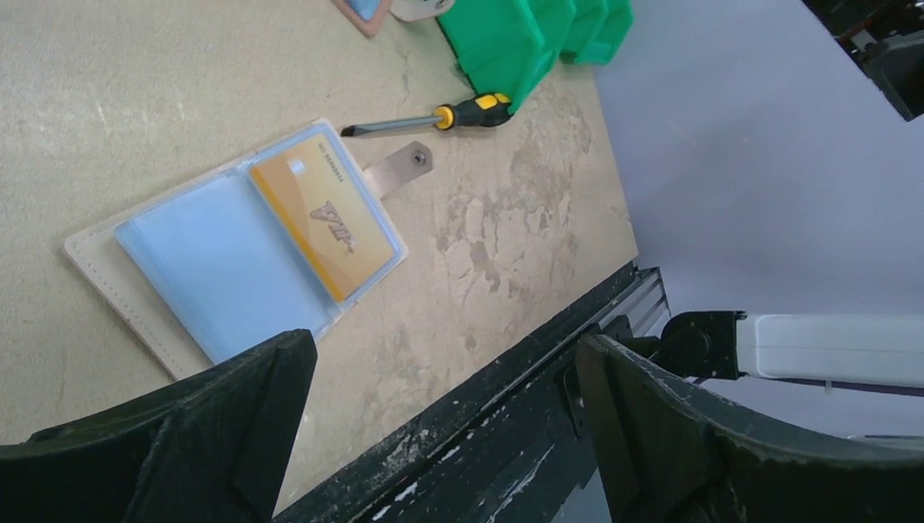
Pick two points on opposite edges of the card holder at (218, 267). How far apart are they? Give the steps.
Physical span ≈ 9.4 cm
Edge pixels: (229, 162), (308, 329)
Span in pixels = √((308 - 229)² + (329 - 162)²) = 185 px
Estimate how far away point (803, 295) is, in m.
0.651
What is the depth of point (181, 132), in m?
0.226
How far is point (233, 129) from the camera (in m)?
0.246
